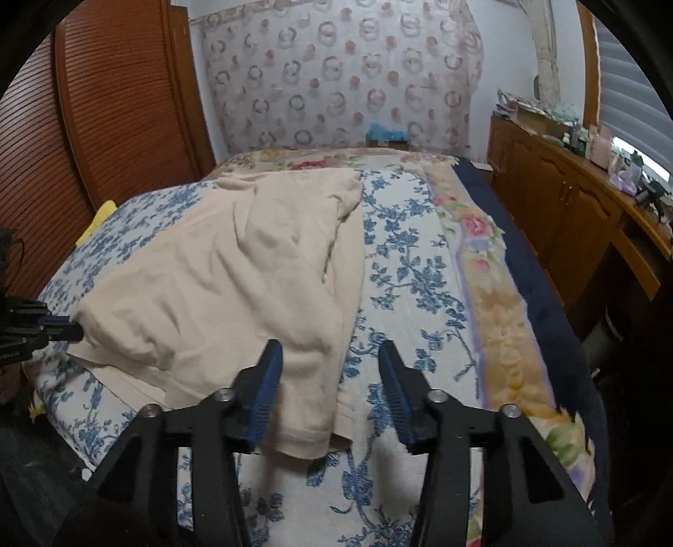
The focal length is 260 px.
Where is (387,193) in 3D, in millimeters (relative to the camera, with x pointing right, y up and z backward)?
(80, 116, -336)

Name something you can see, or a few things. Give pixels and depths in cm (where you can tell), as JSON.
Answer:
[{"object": "louvered wooden door", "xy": [84, 126]}, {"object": "shirt", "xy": [236, 274], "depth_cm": 19.3}, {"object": "wooden dresser", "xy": [568, 202]}]

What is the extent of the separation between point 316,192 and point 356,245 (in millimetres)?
88

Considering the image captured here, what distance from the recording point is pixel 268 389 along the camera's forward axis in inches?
3.45

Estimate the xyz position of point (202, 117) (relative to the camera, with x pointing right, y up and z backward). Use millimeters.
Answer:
(-1140, 1449, -1785)

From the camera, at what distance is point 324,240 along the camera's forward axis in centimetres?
22.1

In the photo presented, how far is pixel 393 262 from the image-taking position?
9.24 inches

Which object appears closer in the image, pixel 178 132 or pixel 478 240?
pixel 478 240

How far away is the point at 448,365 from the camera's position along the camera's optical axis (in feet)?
0.509

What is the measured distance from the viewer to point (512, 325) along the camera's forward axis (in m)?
0.452

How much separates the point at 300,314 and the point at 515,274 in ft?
2.161

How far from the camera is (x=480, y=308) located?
0.501 metres

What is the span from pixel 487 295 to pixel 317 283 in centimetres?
52.3

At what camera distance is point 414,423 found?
0.067 meters

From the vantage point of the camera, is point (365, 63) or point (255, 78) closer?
point (365, 63)

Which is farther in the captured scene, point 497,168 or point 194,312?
point 497,168

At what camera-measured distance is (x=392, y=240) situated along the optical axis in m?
0.260
